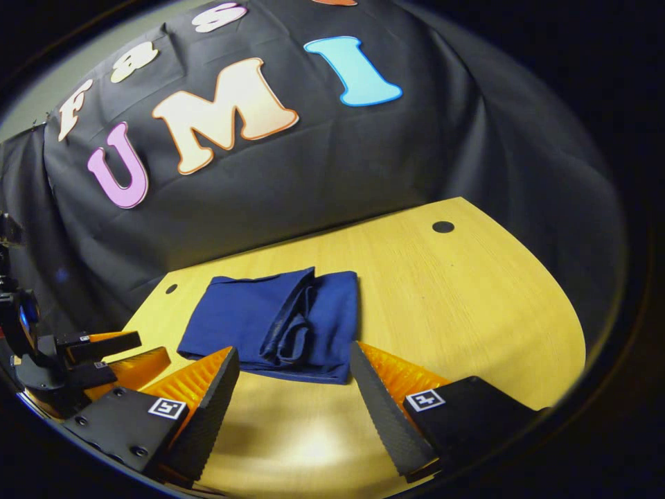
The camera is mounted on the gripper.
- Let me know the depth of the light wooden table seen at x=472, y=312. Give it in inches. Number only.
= 11.1
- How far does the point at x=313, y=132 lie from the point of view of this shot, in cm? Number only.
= 45.7
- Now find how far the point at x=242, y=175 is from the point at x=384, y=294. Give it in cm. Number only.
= 44.7
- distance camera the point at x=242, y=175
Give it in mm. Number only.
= 493
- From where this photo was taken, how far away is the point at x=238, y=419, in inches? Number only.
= 7.7
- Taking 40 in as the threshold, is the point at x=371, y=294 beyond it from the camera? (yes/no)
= no
